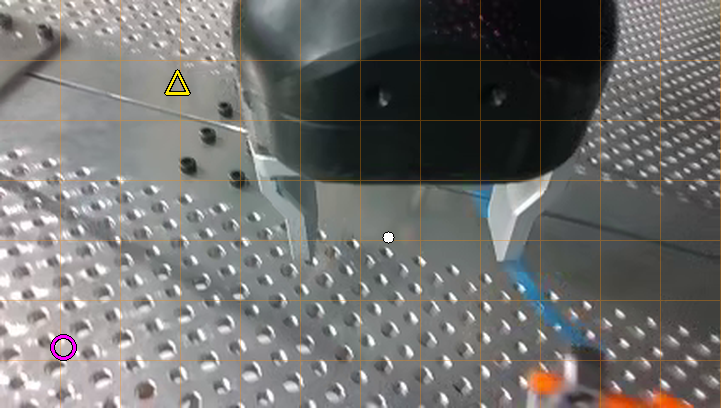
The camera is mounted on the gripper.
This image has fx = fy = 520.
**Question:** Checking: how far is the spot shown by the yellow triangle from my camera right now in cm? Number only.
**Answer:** 36.8

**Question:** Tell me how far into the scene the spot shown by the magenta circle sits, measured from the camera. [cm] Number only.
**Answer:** 23.1

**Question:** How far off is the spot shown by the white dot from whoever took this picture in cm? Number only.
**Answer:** 31.3

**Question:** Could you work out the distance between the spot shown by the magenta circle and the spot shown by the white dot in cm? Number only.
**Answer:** 17.5

